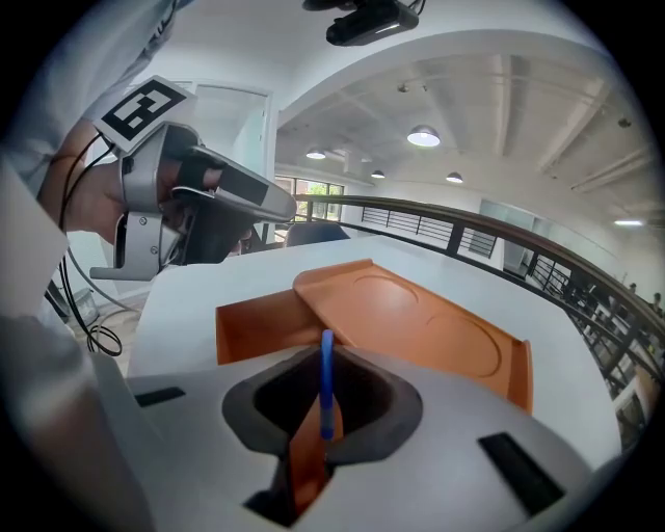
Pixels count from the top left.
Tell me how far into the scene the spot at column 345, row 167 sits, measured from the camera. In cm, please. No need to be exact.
430
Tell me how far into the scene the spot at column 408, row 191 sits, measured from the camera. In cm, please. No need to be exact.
566
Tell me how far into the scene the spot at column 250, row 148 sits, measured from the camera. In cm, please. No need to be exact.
167
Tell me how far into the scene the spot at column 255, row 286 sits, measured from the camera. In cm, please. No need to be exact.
31
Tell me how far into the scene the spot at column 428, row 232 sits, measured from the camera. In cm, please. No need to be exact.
585
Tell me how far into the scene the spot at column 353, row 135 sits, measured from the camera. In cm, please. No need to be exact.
422
